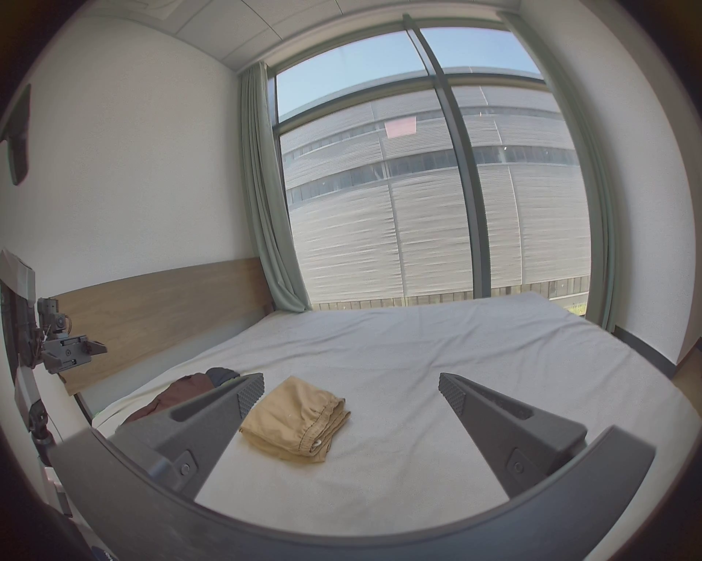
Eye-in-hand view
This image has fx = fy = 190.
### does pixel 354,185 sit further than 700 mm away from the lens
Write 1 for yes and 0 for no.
1

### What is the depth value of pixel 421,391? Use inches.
I'd say 18.3 in.

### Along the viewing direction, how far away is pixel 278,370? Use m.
It's roughly 0.671 m from the lens.

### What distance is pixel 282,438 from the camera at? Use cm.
Its depth is about 32.7 cm.

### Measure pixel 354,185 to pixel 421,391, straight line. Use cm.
Close to 134.2 cm.

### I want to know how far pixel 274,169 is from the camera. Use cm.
Roughly 130.0 cm from the viewpoint.

